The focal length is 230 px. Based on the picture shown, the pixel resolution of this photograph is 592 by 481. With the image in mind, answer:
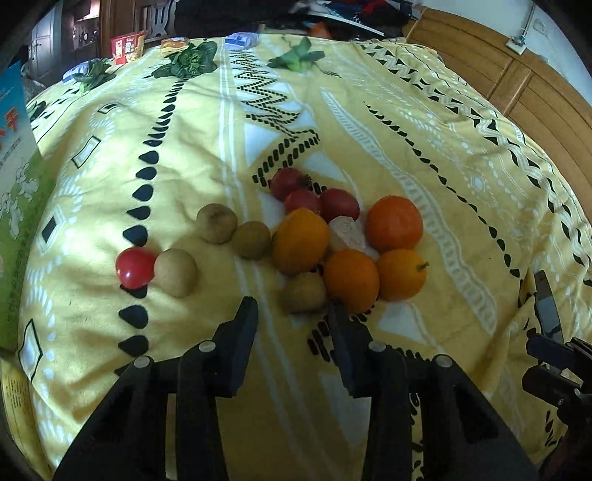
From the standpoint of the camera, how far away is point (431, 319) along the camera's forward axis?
129 mm

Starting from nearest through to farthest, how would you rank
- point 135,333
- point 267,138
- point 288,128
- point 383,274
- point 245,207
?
point 135,333, point 383,274, point 245,207, point 267,138, point 288,128

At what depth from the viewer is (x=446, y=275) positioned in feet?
0.49

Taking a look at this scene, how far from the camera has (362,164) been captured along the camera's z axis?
0.655 ft

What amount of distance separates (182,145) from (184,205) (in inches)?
2.50

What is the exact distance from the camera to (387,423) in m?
0.04

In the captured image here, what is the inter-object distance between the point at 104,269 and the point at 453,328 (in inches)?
8.96

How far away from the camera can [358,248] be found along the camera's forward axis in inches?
5.46

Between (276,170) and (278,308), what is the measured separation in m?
0.11

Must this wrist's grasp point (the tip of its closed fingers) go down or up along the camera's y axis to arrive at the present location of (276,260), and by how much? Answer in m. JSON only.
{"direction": "up", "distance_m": 0.027}

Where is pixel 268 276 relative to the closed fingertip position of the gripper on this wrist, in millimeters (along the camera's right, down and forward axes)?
(-16, -17, 1)

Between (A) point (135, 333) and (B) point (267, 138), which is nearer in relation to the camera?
(A) point (135, 333)

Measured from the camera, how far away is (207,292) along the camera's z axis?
11.6cm

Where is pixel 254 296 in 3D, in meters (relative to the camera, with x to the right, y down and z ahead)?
(-0.023, 0.027, 0.122)

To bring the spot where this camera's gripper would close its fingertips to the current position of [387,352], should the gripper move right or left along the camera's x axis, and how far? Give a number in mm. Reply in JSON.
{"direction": "right", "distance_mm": 34}

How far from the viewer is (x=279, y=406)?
82 mm

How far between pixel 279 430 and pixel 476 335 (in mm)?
148

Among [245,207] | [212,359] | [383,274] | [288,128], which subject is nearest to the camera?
[212,359]

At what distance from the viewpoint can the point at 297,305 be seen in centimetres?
11.8

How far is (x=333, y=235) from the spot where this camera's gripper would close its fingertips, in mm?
49

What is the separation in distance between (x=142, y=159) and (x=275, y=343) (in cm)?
16.7

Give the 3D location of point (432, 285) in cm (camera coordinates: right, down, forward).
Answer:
(10.1, 2.8, 14.4)

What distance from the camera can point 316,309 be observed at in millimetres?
121

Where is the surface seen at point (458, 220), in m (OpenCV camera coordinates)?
(0.155, -0.025, 0.177)

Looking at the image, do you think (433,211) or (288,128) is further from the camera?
(288,128)

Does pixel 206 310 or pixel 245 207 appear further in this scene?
pixel 245 207

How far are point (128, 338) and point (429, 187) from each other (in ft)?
0.89
